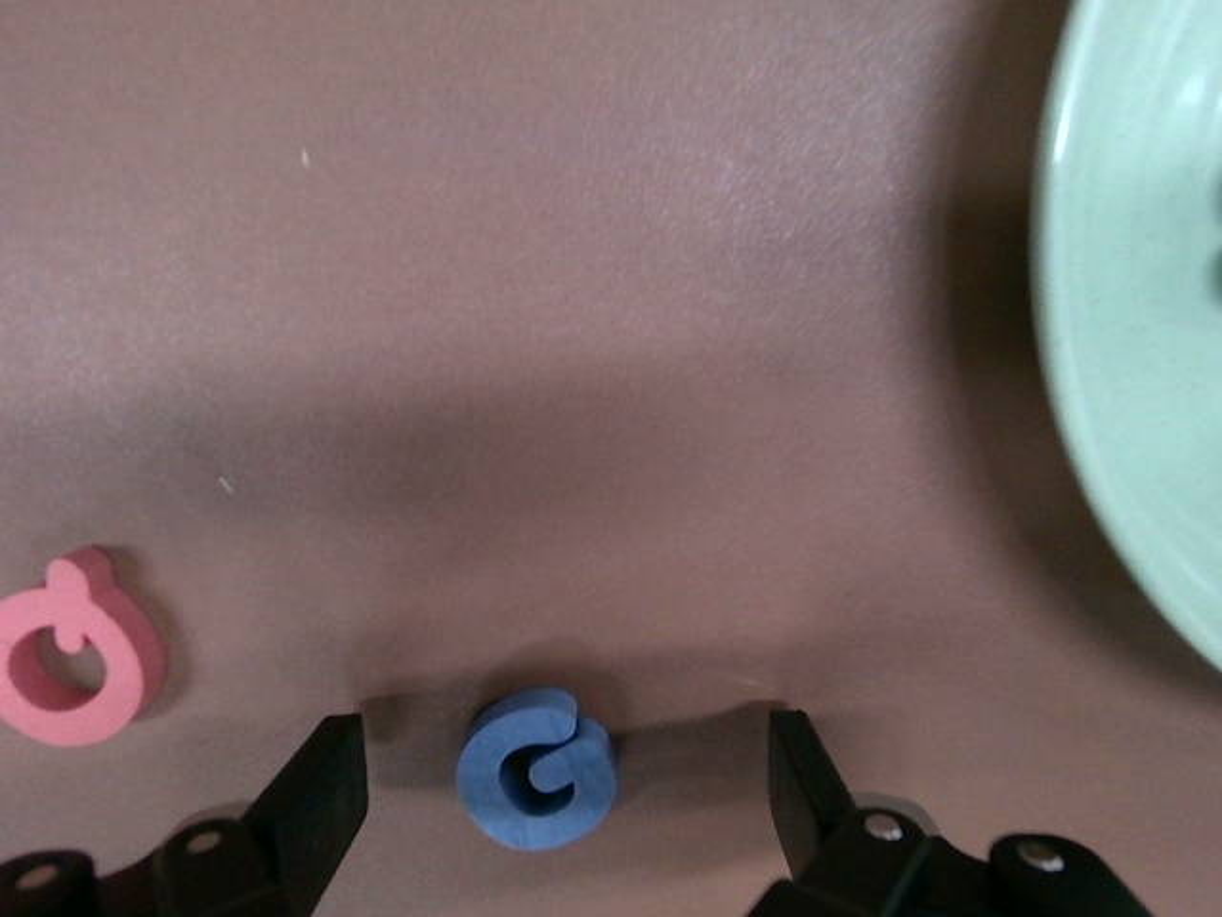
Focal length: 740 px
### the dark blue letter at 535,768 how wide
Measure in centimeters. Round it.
I'd estimate 3 centimeters.

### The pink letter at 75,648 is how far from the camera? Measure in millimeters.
Around 139 millimeters.

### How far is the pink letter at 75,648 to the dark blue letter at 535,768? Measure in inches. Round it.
Estimated: 4 inches.

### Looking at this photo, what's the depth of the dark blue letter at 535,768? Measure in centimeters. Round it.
Its depth is about 14 centimeters.

